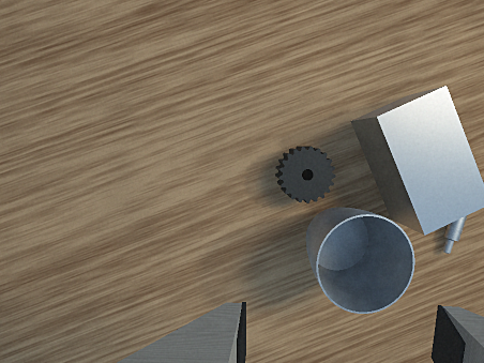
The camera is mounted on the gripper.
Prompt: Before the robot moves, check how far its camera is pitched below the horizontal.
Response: 85°.

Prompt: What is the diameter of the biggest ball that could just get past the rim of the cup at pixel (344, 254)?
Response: 2 in.

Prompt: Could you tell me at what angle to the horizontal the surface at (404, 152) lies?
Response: 0°.

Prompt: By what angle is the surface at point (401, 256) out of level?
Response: 87°.

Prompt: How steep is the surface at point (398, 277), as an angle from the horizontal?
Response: 88°.

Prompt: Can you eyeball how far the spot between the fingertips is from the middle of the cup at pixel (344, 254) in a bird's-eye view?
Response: 2 in.

